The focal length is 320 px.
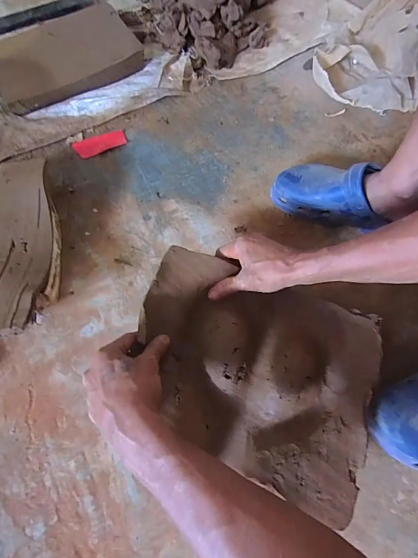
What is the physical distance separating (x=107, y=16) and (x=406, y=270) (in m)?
0.935

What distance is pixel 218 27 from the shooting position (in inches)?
30.25

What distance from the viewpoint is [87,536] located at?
1.267ft

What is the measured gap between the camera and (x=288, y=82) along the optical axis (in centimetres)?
73.6

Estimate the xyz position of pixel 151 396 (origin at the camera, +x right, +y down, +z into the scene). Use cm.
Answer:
(-5.7, 11.5, 30.9)

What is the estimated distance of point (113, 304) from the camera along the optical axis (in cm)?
51.5

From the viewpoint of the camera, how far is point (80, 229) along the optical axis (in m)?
0.582

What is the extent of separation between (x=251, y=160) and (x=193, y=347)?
1.349 feet

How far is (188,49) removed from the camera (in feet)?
2.575

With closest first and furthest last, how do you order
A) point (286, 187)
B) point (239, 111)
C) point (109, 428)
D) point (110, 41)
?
1. point (109, 428)
2. point (286, 187)
3. point (239, 111)
4. point (110, 41)

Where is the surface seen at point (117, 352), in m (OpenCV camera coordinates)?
(-0.101, 0.080, 0.346)

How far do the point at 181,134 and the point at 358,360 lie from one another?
0.557 meters

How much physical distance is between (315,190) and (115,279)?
369mm

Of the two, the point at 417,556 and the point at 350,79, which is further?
the point at 350,79

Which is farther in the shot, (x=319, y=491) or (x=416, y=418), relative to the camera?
(x=416, y=418)

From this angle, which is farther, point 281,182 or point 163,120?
point 163,120

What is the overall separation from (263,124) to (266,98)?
88 mm

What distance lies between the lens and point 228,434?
0.388 m

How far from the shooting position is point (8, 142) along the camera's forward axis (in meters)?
0.665

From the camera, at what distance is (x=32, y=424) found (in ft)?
1.448

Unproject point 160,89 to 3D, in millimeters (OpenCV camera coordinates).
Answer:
(-113, -435, 719)

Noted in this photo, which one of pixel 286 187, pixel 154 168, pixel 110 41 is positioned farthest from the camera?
pixel 110 41

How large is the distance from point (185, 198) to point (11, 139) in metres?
0.412
